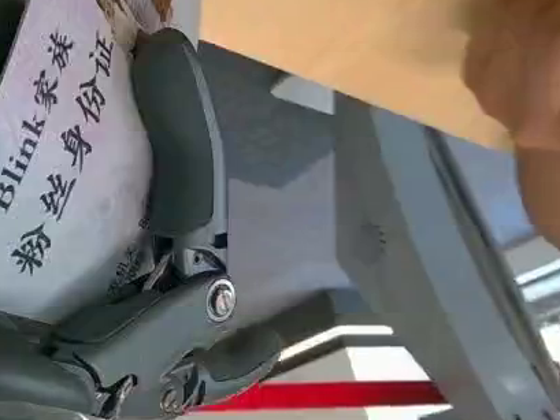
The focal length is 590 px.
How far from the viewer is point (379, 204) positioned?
126.6 cm

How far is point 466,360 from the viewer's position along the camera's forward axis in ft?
3.62

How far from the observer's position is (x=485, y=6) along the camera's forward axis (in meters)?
0.35

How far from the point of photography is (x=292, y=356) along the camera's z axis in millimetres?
3323

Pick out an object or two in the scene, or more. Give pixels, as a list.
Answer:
- card [59,141]
